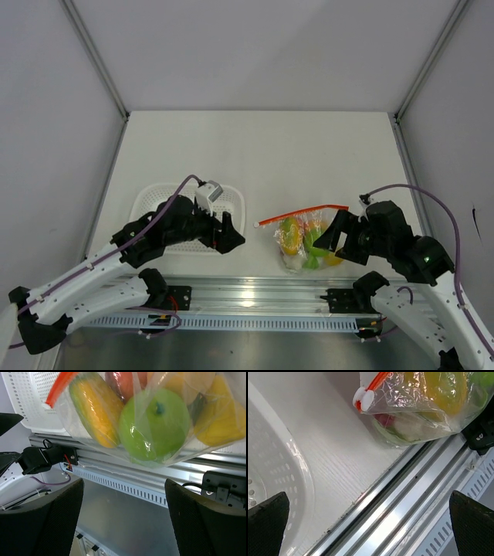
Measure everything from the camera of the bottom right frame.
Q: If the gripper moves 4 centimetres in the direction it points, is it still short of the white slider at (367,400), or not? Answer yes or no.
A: yes
